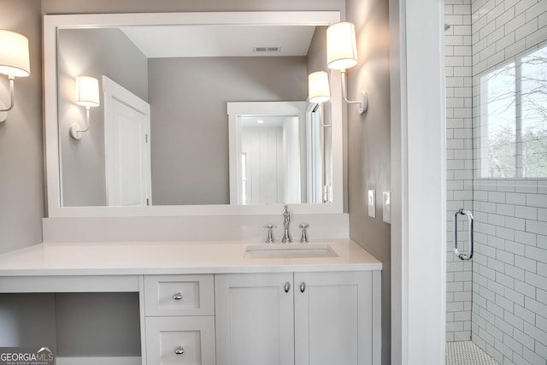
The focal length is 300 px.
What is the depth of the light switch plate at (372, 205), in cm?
142.4
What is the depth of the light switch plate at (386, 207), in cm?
124.2
